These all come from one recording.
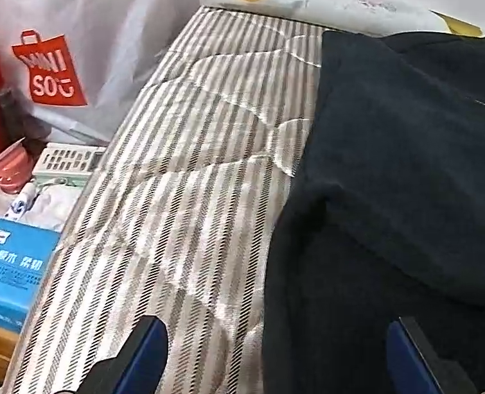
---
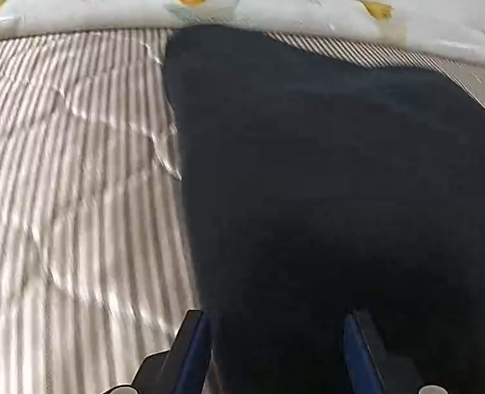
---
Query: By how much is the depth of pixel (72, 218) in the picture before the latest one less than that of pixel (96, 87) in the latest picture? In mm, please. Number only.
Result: 101
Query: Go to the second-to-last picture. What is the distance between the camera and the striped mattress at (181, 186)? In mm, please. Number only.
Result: 222
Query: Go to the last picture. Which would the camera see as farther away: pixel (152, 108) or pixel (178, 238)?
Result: pixel (152, 108)
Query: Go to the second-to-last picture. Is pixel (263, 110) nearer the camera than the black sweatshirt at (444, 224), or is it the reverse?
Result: black sweatshirt at (444, 224)
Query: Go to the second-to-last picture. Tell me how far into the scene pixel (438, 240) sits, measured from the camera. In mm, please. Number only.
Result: 183
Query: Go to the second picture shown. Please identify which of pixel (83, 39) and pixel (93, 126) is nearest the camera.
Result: pixel (93, 126)
